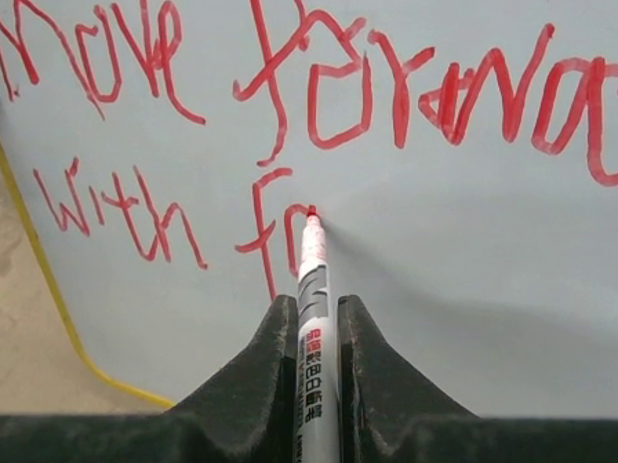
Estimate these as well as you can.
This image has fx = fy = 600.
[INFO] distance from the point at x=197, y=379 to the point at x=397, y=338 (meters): 0.125
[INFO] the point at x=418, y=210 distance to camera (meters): 0.193
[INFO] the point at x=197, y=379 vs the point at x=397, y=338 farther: point at x=197, y=379
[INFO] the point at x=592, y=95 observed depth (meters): 0.151
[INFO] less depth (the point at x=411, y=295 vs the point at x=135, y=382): point at x=411, y=295
